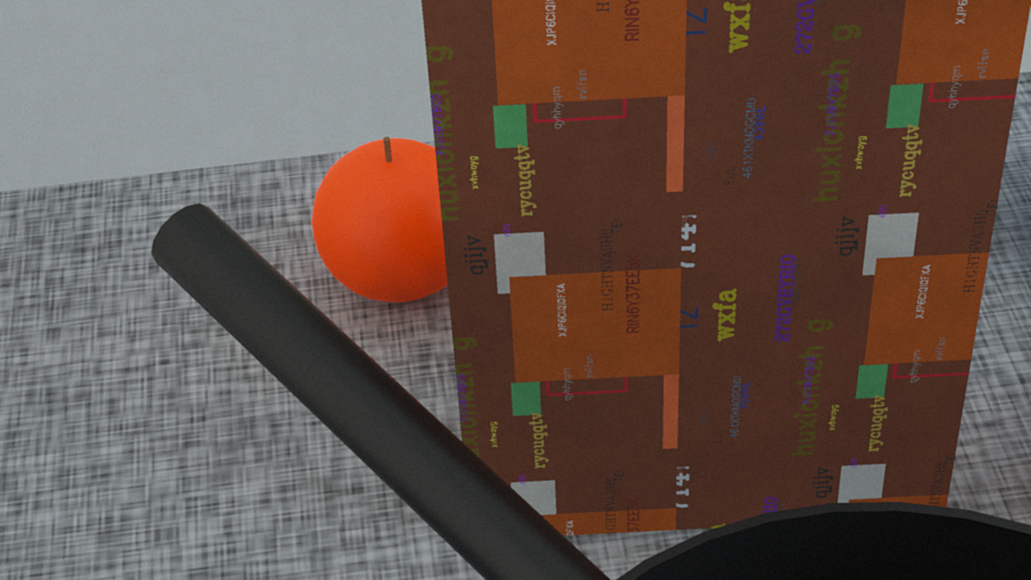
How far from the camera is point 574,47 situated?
0.503 meters

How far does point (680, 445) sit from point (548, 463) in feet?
0.139

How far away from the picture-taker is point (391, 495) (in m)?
0.655

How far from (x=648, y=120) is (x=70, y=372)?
283 millimetres

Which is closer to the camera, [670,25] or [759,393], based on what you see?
[670,25]

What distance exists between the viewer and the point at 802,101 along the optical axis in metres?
0.517

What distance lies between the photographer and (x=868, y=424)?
0.605m

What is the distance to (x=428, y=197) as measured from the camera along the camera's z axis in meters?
0.690

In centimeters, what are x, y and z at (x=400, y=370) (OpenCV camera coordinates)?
(-4.2, 2.9, 69.9)

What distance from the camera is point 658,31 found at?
50.0 centimetres

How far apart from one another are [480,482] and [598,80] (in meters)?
0.111

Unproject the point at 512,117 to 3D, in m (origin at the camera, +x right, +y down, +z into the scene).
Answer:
(-0.001, -0.047, 0.518)

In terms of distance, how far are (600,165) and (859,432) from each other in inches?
5.50

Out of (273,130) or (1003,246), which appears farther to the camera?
(273,130)

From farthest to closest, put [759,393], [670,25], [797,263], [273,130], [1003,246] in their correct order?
[273,130] → [1003,246] → [759,393] → [797,263] → [670,25]

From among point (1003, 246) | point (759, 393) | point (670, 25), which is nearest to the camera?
point (670, 25)

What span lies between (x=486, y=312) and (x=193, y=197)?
24.6cm

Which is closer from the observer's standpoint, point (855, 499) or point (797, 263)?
point (797, 263)

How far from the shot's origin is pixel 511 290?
56.1 centimetres

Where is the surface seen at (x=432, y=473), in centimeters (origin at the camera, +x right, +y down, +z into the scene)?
(-2.2, 4.7, 49.7)

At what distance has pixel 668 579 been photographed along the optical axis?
48.9 cm

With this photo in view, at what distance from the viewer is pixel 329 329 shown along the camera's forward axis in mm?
524

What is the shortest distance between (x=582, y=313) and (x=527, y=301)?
1.7 cm
